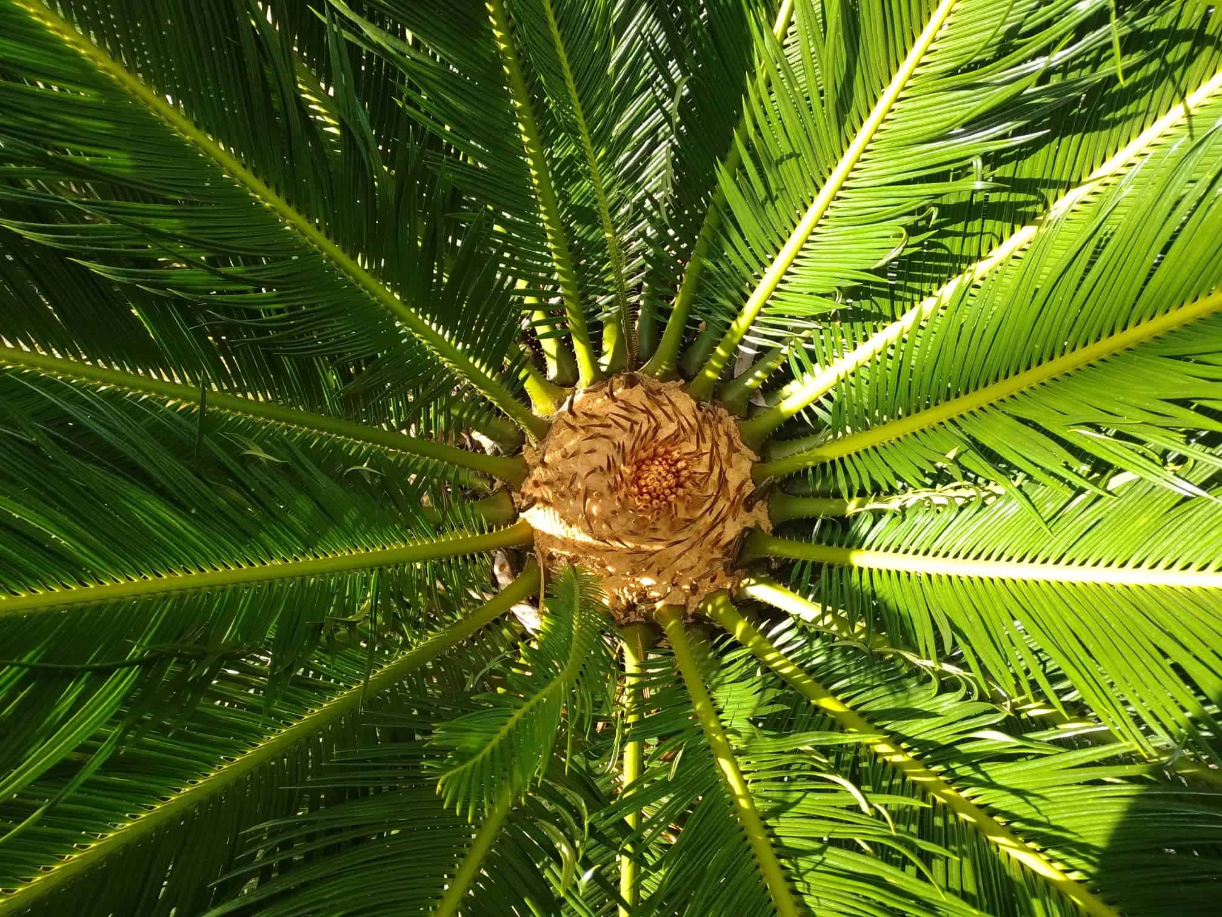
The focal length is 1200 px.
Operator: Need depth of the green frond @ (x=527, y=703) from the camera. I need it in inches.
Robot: 36.8 in
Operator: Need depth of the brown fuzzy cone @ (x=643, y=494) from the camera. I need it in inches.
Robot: 47.0 in
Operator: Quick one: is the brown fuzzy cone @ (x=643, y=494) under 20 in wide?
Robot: Yep
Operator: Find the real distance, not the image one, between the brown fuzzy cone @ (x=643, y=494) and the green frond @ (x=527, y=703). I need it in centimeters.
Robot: 31.8 cm
